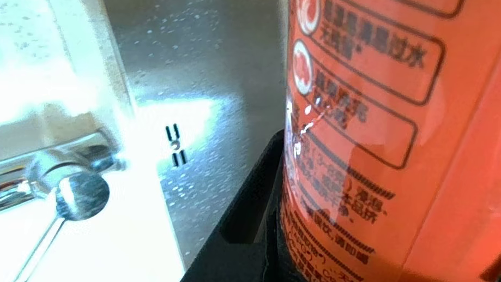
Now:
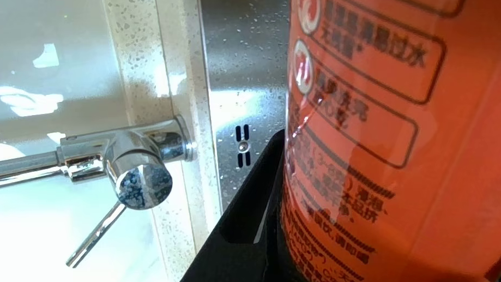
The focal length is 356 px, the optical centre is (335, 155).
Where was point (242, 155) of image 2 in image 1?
[176, 154]
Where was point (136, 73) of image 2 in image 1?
[45, 94]
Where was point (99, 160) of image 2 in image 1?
[23, 183]
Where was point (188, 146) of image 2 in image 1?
[119, 155]
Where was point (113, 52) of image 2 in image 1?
[14, 74]
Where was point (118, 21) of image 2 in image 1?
[15, 41]
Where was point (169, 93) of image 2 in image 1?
[87, 108]
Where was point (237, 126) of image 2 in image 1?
[166, 126]
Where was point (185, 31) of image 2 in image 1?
[94, 38]
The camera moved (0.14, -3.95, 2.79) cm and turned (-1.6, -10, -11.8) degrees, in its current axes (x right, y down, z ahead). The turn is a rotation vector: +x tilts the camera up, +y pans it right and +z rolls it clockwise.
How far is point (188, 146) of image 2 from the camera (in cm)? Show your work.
Match in image 1: (119, 155)
Lens distortion: small
With the camera's turn undone = (119, 155) rotated by (1.6, 10, 11.8) degrees = (201, 111)
Shift in y = 111 - 146 = -35 px
Pixels from centre = 111 - 155 = -44 px
Depth = (focal length * move down - pixels from centre * move ahead) / shift = (356 * (-3.95) - (-44) * 2.79) / (-35) = (-1406.2 - (-122.76)) / (-35) = -1283.44 / (-35) = 36.7 cm
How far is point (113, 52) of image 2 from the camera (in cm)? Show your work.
Match in image 1: (14, 74)
Lens distortion: small
With the camera's turn undone = (14, 74) rotated by (1.6, 10, 11.8) degrees = (130, 23)
Shift in y = 23 - 52 = -29 px
Pixels from centre = 23 - 155 = -132 px
Depth = (focal length * move down - pixels from centre * move ahead) / shift = (356 * (-3.95) - (-132) * 2.79) / (-29) = (-1406.2 - (-368.28)) / (-29) = -1037.92 / (-29) = 35.8 cm
